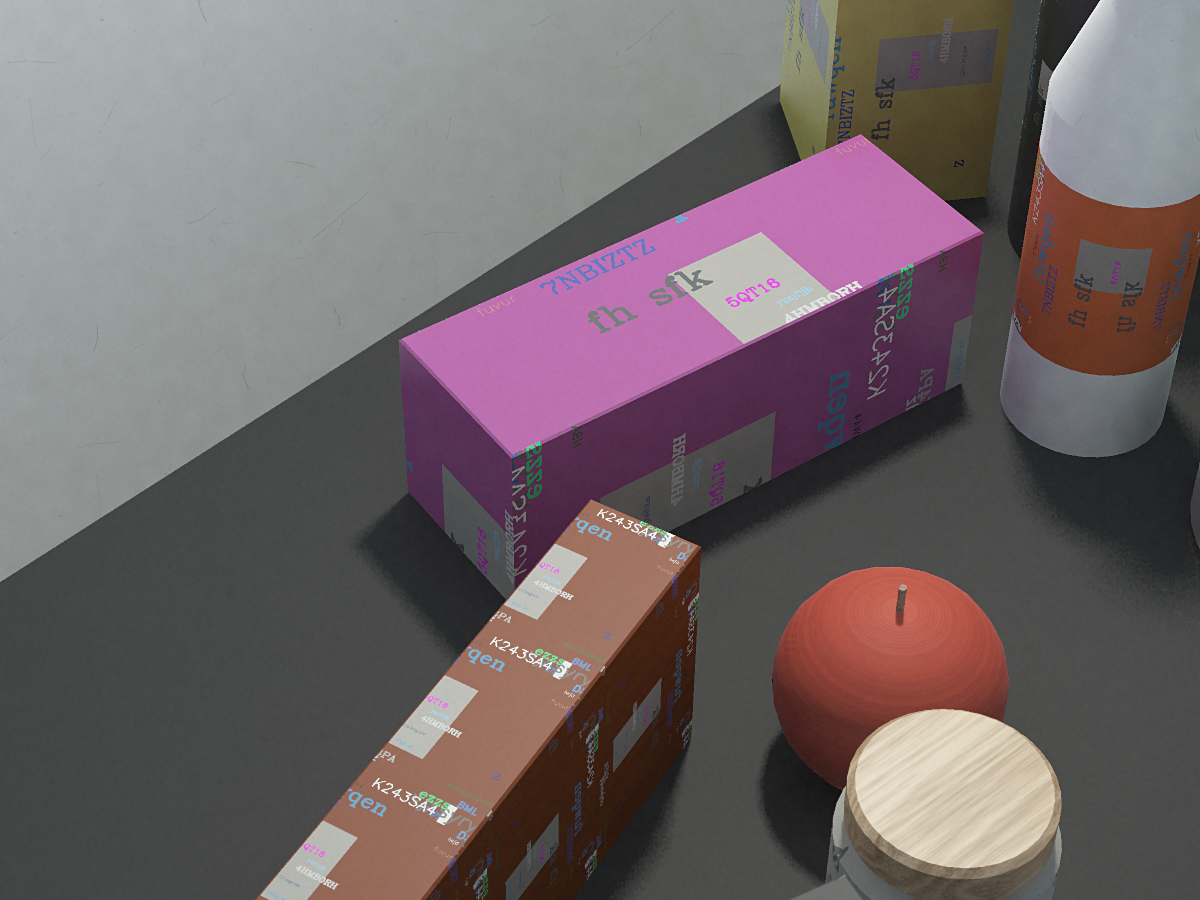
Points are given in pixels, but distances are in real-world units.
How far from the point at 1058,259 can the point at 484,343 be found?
19.7 cm

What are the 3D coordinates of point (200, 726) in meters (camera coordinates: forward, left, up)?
(0.841, 0.129, -0.090)

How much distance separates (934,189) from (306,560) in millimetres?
305

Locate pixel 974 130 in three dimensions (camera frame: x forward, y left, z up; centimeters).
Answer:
(101.3, -14.6, 12.5)

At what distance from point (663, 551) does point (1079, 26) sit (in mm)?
280

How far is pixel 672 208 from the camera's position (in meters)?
1.032

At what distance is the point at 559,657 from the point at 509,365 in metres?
0.145

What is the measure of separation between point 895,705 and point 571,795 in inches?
4.00

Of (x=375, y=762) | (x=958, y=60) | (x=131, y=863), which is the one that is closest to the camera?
(x=375, y=762)

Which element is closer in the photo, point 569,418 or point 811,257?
point 569,418

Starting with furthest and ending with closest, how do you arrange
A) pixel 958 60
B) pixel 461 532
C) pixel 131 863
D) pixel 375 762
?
pixel 958 60
pixel 461 532
pixel 131 863
pixel 375 762

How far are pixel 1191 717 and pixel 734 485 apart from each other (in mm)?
176

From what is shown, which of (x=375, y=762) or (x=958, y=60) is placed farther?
(x=958, y=60)

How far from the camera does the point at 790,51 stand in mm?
1051

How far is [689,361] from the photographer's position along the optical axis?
860 millimetres

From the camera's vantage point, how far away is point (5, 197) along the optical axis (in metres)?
1.307

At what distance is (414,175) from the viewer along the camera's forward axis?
1.543 m

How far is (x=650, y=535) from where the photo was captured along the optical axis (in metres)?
0.778

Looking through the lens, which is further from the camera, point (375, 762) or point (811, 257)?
point (811, 257)

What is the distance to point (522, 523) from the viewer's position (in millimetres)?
851

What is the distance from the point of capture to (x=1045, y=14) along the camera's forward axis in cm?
94.4

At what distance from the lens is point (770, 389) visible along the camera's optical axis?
0.889m

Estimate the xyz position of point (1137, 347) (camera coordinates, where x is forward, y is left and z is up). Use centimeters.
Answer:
(89.8, -18.6, 3.5)
